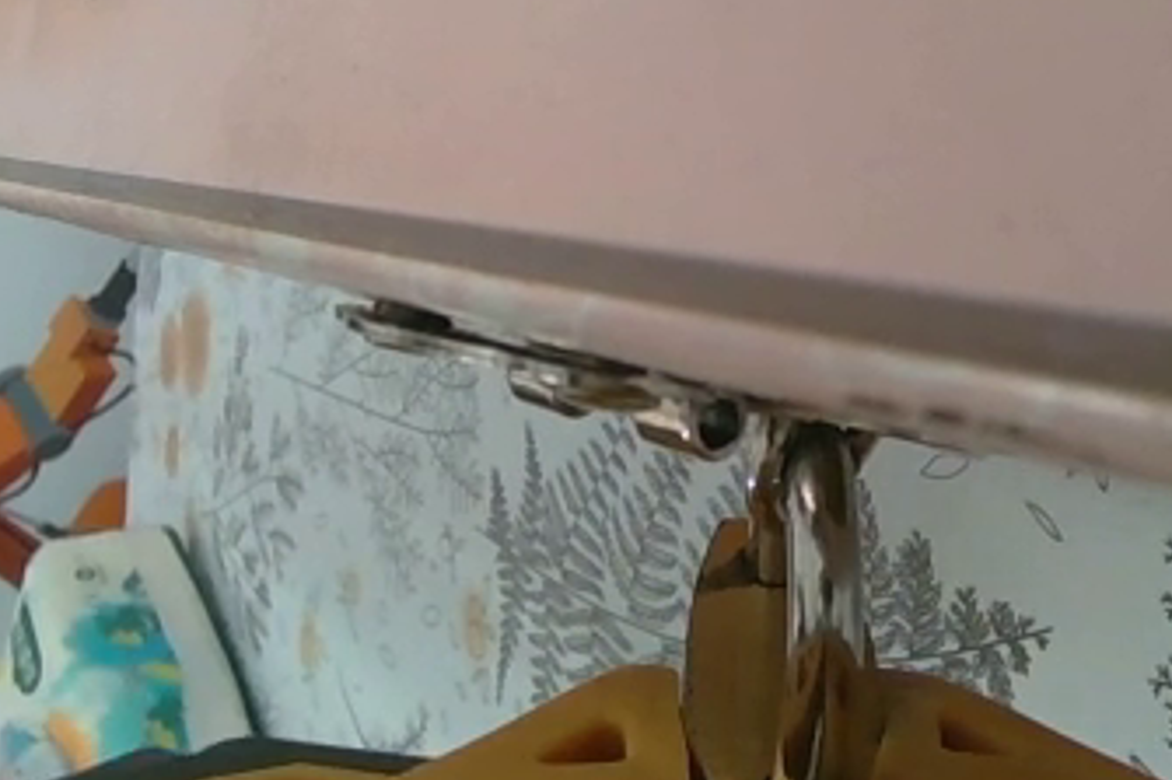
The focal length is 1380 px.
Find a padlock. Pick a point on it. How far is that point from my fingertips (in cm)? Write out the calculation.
Where the fingertips would meet: pixel (760, 744), depth: about 9.4 cm
Padlock: pixel (785, 708), depth: about 8.0 cm
Ahead = object depth - fingertip depth = 8.0 - 9.4 = -1.4 cm
Right of the fingertips: about 0.1 cm
Down from the fingertips: about -0.7 cm
Straight-line distance = sqrt(ahead^2 + right^2 + down^2) = sqrt((-1.4)^2 + 0.1^2 + (-0.7)^2) = 1.6 cm
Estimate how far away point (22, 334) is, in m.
0.62
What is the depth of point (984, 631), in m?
0.18
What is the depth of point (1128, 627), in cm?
16.0
